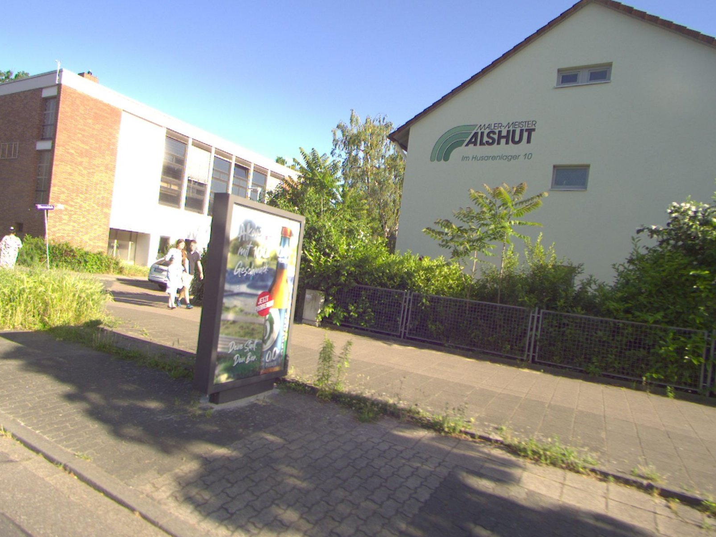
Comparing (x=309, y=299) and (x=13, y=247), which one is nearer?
(x=309, y=299)

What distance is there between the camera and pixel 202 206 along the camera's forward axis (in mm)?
32938

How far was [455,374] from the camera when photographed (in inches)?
267

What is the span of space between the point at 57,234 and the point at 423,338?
929 inches

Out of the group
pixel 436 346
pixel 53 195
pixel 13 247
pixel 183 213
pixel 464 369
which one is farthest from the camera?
pixel 183 213

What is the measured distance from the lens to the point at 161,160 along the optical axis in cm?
2935

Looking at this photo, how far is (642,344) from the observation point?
8.76 m

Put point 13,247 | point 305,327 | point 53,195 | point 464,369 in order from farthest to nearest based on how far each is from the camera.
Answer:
point 53,195
point 13,247
point 305,327
point 464,369

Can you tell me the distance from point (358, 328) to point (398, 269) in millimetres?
1615

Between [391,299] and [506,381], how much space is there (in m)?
3.52

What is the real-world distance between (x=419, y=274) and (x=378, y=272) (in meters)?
0.93

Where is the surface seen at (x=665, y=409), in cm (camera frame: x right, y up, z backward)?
(418, -185, -617)

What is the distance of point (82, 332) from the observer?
6349mm

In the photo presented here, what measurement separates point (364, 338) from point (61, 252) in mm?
17858

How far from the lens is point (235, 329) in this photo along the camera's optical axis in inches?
173

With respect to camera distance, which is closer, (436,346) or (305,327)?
(436,346)

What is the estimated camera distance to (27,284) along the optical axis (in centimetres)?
670

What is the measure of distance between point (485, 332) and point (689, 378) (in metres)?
3.14

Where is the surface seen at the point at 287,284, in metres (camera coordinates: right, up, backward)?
(-0.82, -0.19, -5.10)

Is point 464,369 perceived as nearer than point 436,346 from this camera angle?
Yes

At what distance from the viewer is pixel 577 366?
25.5ft

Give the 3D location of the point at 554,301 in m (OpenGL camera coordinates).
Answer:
(3.61, -0.59, -8.31)

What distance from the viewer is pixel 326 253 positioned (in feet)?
34.4
